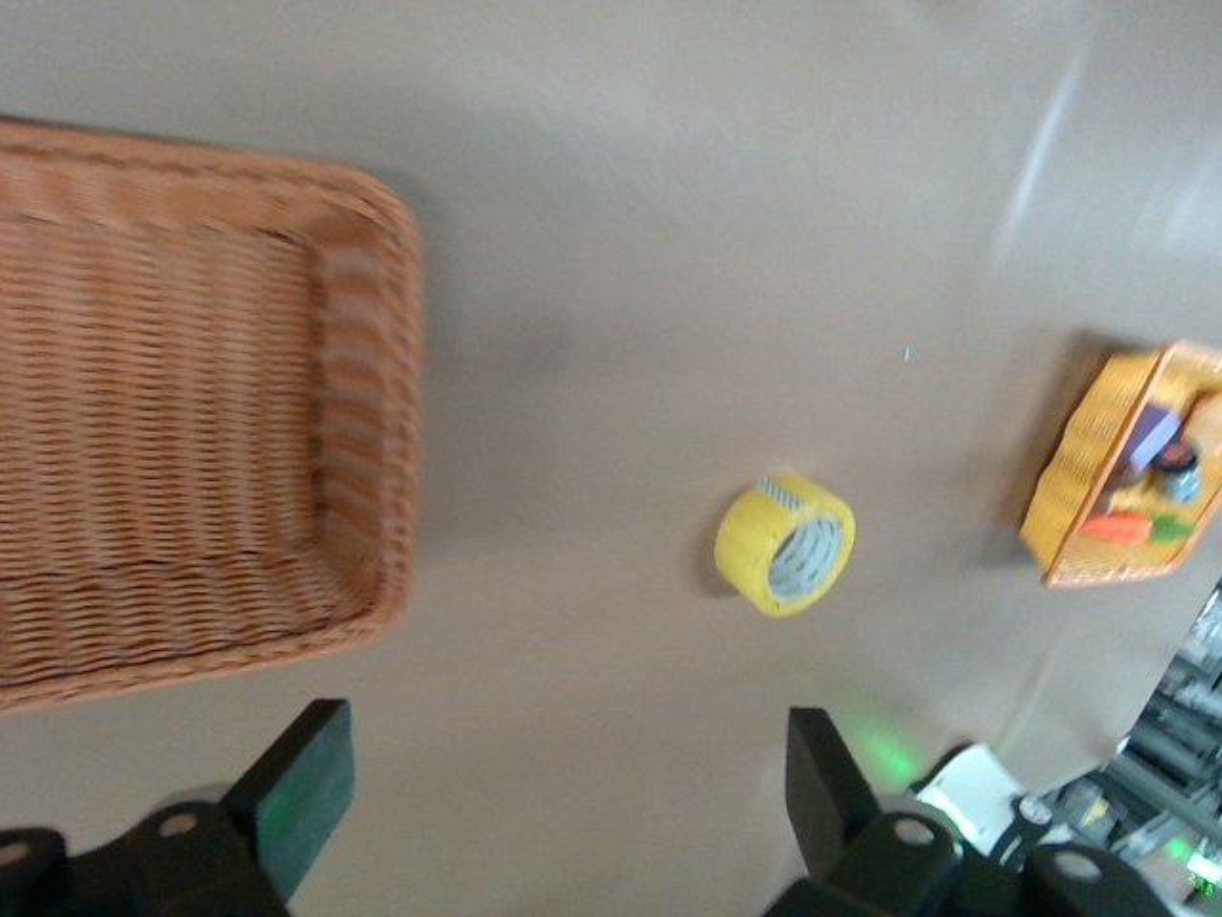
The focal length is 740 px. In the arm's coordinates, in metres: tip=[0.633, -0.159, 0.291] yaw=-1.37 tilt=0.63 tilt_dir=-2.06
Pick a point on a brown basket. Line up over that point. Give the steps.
Brown basket: at (210, 306)
Going straight down, the gripper lands at: (330, 379)
Error right in the image: about -0.045 m
Error up in the image: about 0.043 m
Image right, in the arm's axes = (cos(yaw), sin(yaw)) = (cos(-1.37), sin(-1.37)) = (0.199, -0.980)
Image up, in the arm's axes = (-sin(yaw), cos(yaw)) = (0.980, 0.199)
Move = error right * image right + error up * image up = -0.045 * (0.199, -0.980) + 0.043 * (0.980, 0.199) = (0.033, 0.053) m
Target = tip + move = (0.633, -0.159) + (0.033, 0.053) = (0.666, -0.106) m
Length of the move = sqrt(0.033^2 + 0.053^2) = 0.062 m
Lined up already (within 0.02 m)? 0.062 >= 0.02, so no
